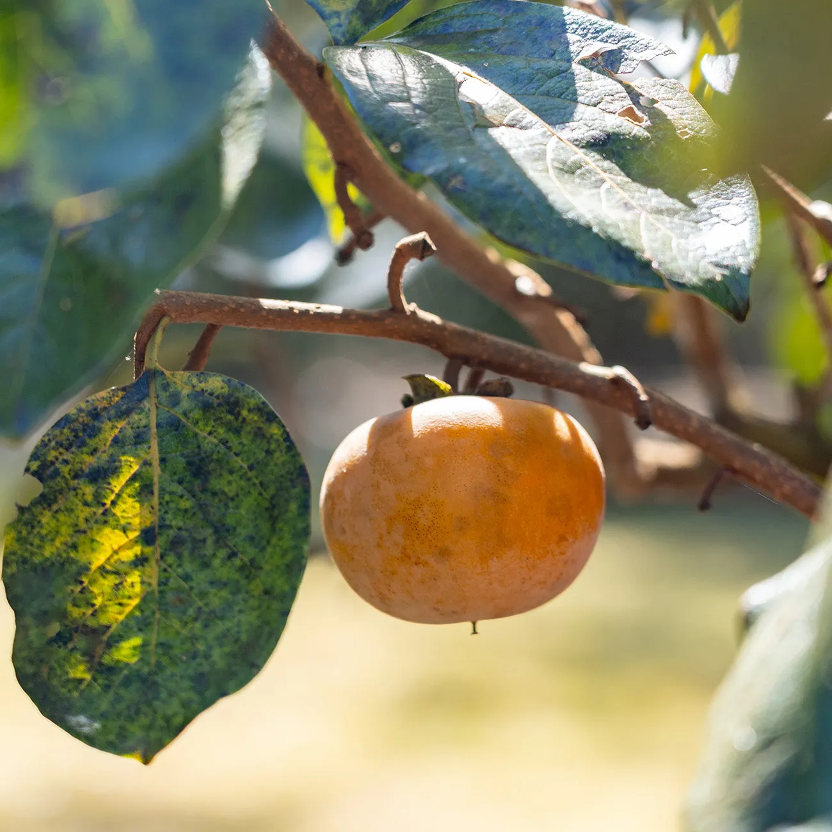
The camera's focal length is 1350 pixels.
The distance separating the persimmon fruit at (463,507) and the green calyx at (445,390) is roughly 5 centimeters.
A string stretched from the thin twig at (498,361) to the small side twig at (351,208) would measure 7 centimeters.
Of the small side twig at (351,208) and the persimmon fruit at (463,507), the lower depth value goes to the persimmon fruit.
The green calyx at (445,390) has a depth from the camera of 36 centimeters.
